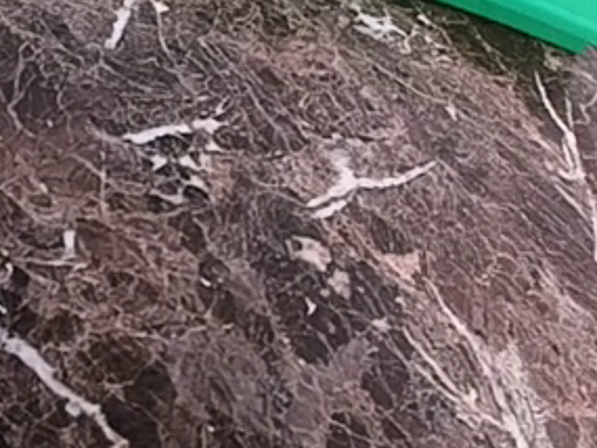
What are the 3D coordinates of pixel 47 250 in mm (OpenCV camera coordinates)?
(-79, 8, 217)

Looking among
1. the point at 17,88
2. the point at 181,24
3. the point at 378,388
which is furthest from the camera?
the point at 181,24

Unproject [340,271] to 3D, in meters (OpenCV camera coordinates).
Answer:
(0.015, 0.016, 0.249)

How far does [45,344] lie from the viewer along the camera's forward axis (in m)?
0.197

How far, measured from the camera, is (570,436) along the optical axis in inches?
9.30

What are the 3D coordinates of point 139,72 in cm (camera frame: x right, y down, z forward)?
(-6.3, -6.2, 28.3)

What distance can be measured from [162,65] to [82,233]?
95mm

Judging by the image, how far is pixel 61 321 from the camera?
0.203 metres

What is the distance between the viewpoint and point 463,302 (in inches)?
10.17

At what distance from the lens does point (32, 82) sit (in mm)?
262

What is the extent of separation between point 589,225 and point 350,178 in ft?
0.391

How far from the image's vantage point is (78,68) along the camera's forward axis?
0.275m

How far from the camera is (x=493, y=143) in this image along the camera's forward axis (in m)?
0.325

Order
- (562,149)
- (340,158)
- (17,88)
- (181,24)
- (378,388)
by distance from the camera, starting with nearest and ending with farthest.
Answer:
(378,388)
(17,88)
(340,158)
(181,24)
(562,149)

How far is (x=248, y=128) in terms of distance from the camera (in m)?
0.280

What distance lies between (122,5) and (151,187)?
0.362 feet

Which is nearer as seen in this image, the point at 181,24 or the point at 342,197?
the point at 342,197

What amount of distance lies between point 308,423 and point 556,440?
0.303ft

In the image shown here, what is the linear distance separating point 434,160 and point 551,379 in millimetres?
105

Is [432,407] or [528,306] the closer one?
[432,407]

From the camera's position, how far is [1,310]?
0.199m

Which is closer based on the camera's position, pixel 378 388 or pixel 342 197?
pixel 378 388

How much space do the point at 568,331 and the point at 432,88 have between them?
133mm
